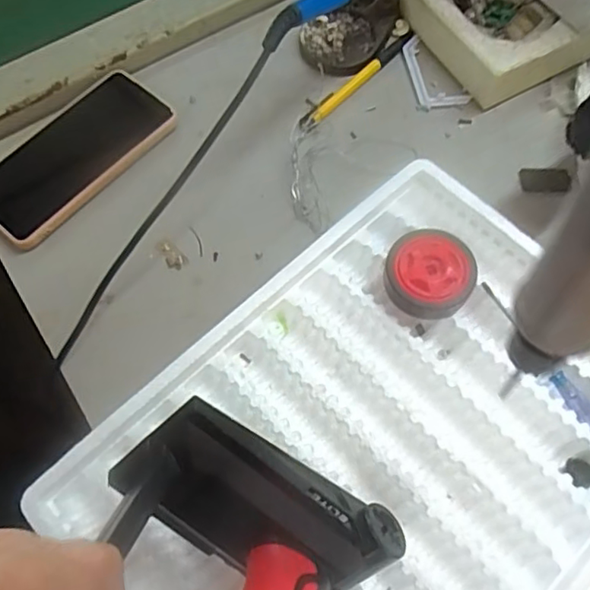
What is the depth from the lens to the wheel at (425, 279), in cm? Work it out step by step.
Edge pixels: (383, 274), (477, 274)
Physical span parallel to the image plane ≈ 6.2 cm
Span in pixels = 477 - 383 = 94 px
Focal length ≈ 590 px
Distance from the camera = focal length * physical span / span in pixels = 590 * 6.2 / 94 = 38.9 cm
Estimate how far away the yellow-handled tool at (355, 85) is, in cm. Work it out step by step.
Edge pixels: (300, 128), (413, 34)
Physical span parallel to the image plane ≈ 12.4 cm
Span in pixels = sqrt((413 - 300)^2 + (128 - 34)^2) = 147 px
Distance from the camera = focal length * physical span / span in pixels = 590 * 12.4 / 147 = 49.8 cm
